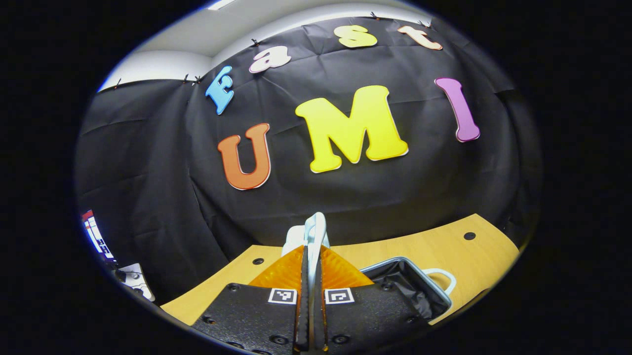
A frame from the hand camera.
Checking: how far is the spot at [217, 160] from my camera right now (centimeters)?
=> About 64.4 centimeters
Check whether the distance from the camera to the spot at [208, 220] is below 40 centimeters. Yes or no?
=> No
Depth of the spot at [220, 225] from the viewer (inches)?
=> About 27.1 inches
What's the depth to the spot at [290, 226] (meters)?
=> About 0.584 meters
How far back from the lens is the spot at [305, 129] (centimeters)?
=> About 51.0 centimeters
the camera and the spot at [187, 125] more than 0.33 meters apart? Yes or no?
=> Yes
